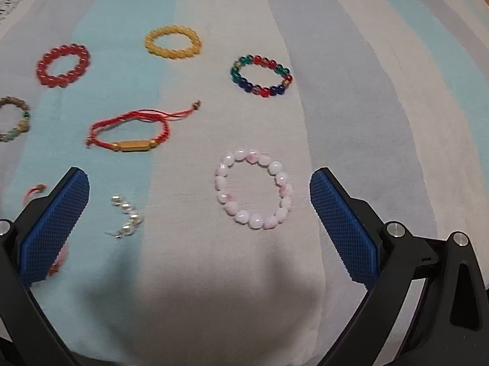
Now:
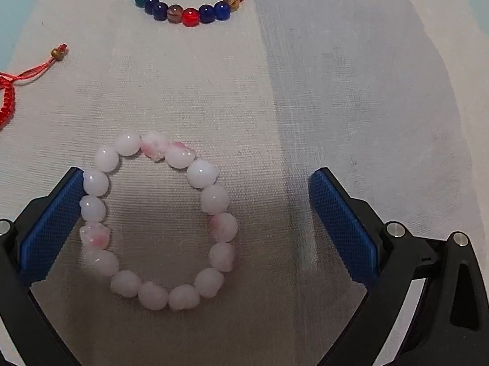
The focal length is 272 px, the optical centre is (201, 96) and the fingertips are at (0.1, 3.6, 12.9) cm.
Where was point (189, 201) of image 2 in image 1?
[269, 180]
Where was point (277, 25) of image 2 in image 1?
[310, 99]
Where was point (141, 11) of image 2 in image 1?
[236, 85]
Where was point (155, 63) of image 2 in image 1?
[249, 115]
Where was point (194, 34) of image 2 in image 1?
[267, 101]
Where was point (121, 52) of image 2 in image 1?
[230, 108]
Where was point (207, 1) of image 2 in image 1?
[273, 83]
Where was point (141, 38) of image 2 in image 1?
[239, 101]
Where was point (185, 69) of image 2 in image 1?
[264, 119]
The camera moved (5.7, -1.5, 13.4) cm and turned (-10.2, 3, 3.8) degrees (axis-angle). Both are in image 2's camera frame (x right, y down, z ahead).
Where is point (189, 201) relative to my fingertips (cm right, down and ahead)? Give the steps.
Same point in image 1: (269, 180)
Lens distortion: small
With the camera's turn undone = (269, 180) rotated by (10.2, -3, -3.8) degrees = (255, 125)
Shift in y = 125 - 201 = -76 px
Pixels from centre = 125 - 96 = 29 px
Depth = (focal length * move down - pixels from centre * move ahead) / shift = (272 * (-1.5) - 29 * 13.4) / (-76) = (-408 - 388.6) / (-76) = -796.6 / (-76) = 10.5 cm
Right of the camera ≈ -0.5 cm
Down from the camera ≈ 4.3 cm
Offset = (right, down, depth) - fingertips = (-0.5, 4.3, 10.5) - (0.1, 3.6, 12.9) = (-0.6, 0.7, -2.4) cm
Would the fingertips close on that exact spot? maybe
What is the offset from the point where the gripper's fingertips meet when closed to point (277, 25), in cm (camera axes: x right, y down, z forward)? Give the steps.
Same point in image 1: (310, 99)
Lens distortion: too large to triangulate
Estimated depth ≈ 15.1 cm
Right of the camera ≈ 4.4 cm
Down from the camera ≈ -4.1 cm
Offset = (right, down, depth) - fingertips = (4.4, -4.1, 15.1) - (0.1, 3.6, 12.9) = (4.3, -7.7, 2.2) cm
Would the fingertips close on that exact spot? no
